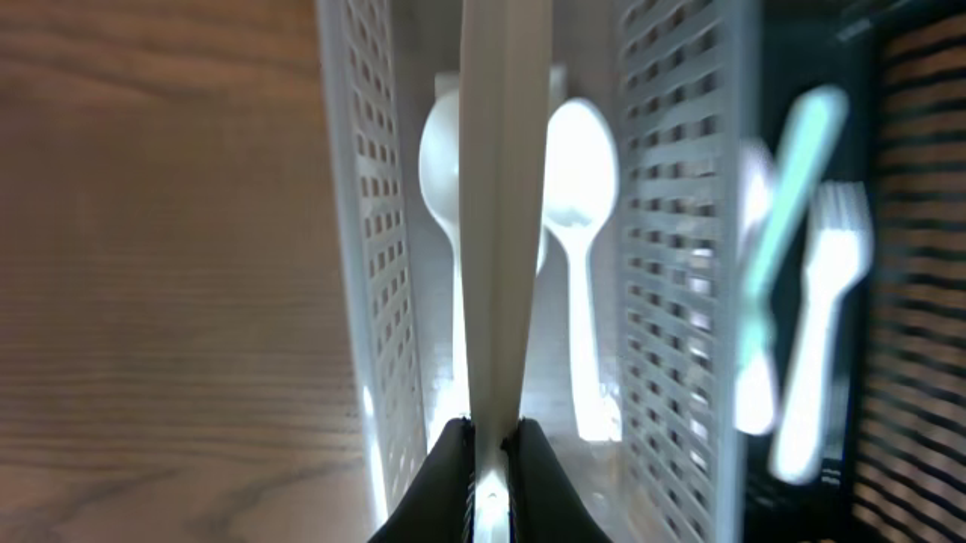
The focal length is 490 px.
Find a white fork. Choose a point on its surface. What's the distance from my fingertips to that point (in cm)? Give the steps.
Where the fingertips would meet: pixel (481, 445), depth ≈ 9.5 cm
White fork: pixel (839, 225), depth ≈ 23.8 cm
Forward = object depth - fingertip depth = 23.8 - 9.5 = 14.3 cm
Right of the fingertips ≈ 17.4 cm
Down from the fingertips ≈ -5.7 cm
Distance = sqrt(forward^2 + right^2 + down^2) = sqrt(14.3^2 + 17.4^2 + (-5.7)^2) = 23.2 cm
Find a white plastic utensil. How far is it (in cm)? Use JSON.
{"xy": [581, 150], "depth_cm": 22.1}
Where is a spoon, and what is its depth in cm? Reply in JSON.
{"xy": [441, 133], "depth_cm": 22.8}
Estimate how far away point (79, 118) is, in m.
0.220
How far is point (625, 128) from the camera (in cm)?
22.4
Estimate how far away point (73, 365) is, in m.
0.237
